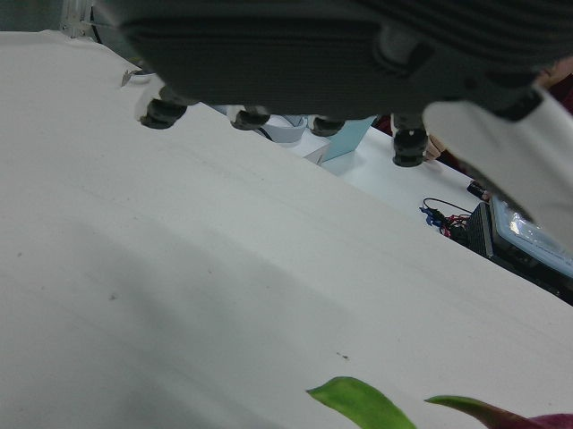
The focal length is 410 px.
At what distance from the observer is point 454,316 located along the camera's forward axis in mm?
438

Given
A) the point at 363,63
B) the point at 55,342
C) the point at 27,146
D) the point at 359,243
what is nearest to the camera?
the point at 363,63

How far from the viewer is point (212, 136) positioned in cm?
57.1

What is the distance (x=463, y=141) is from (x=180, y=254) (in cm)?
30.6

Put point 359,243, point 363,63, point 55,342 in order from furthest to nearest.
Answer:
point 359,243, point 55,342, point 363,63

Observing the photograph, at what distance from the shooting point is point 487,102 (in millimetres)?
78

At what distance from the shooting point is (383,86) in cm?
8.4

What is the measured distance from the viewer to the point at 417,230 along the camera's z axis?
1.896ft

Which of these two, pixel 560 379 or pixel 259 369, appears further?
pixel 560 379

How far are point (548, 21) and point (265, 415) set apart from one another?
266mm

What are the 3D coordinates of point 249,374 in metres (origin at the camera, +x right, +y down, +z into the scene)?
(-0.027, 0.114, 0.289)

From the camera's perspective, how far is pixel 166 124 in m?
0.174

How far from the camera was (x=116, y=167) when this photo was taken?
1.405ft

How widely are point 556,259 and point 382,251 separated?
0.339 m

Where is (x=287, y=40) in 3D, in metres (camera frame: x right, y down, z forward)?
(0.000, -0.032, 0.078)

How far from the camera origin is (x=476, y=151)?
8.7 centimetres

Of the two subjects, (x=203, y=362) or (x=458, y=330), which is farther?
(x=458, y=330)

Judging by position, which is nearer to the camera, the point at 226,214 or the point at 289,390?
the point at 289,390

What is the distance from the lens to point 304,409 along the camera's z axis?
0.283 meters

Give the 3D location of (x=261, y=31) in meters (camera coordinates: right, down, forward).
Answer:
(-0.005, -0.034, 0.077)

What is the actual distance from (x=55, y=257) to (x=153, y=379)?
0.403 feet

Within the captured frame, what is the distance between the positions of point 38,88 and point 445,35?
0.563 m
